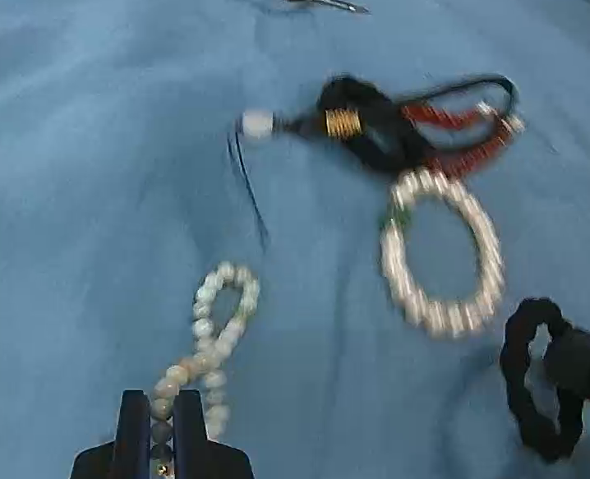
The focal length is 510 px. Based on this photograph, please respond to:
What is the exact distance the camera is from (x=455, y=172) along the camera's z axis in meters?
0.229

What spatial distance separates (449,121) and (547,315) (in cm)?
11.5

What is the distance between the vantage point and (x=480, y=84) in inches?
10.68

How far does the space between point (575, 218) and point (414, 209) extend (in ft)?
0.349

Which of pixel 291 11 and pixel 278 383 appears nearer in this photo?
pixel 278 383

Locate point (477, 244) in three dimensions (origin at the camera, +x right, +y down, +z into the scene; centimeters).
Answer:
(8.1, 0.1, 21.2)

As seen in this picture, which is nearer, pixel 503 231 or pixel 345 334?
pixel 345 334

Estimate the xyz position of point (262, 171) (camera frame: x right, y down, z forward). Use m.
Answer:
(-0.012, -0.026, 0.190)

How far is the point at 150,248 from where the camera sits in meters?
0.158

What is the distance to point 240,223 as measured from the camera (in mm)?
175

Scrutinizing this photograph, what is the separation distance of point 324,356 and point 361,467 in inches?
1.50

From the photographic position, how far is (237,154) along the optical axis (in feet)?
0.620

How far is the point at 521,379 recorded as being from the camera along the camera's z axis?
146 millimetres

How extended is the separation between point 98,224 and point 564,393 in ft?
0.575

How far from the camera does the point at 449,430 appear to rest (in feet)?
0.534

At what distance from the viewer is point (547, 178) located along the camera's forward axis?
0.819 feet

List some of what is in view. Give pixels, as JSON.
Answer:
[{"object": "pale beaded strand", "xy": [217, 333]}, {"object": "round pearl bracelet", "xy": [441, 260]}]

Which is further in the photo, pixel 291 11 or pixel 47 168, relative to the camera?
pixel 291 11
